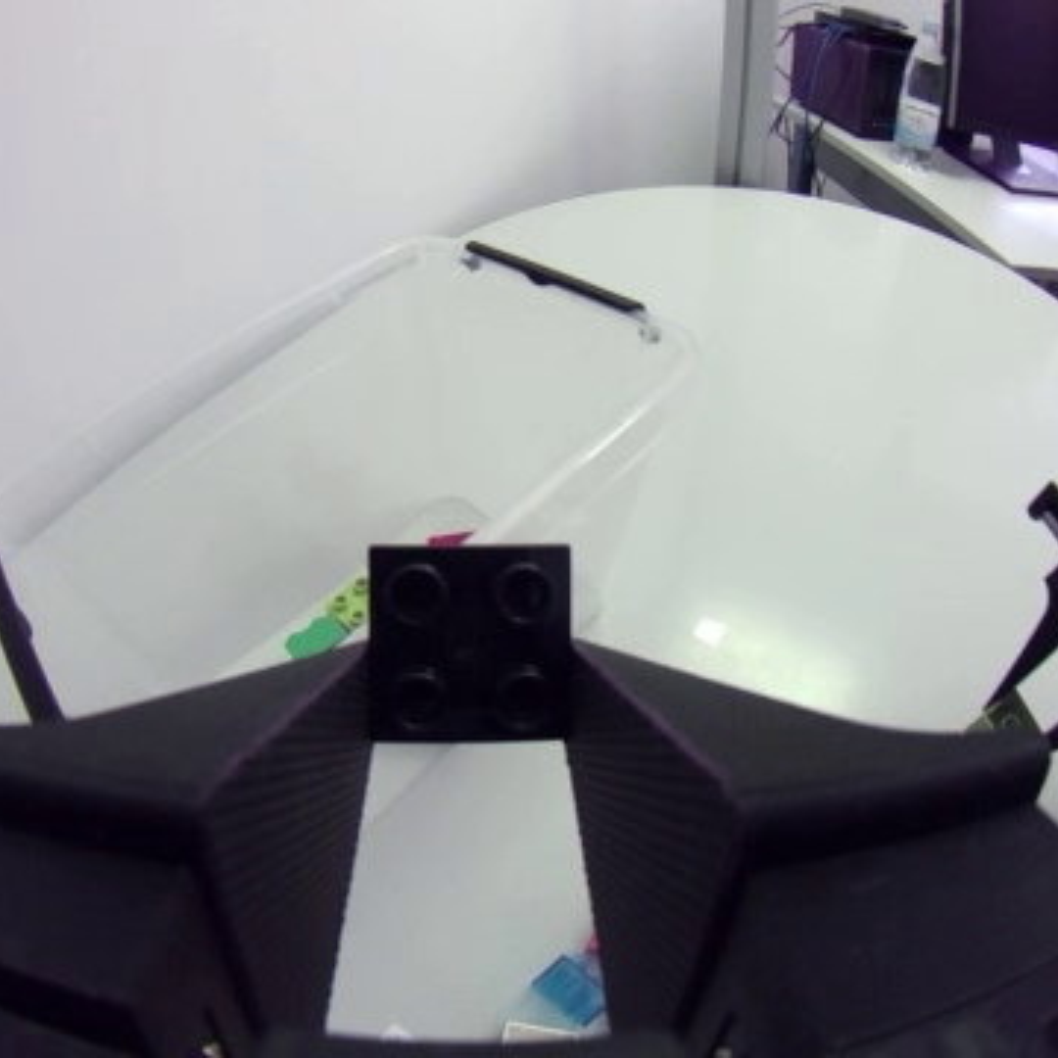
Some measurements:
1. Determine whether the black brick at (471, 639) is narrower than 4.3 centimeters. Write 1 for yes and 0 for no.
1
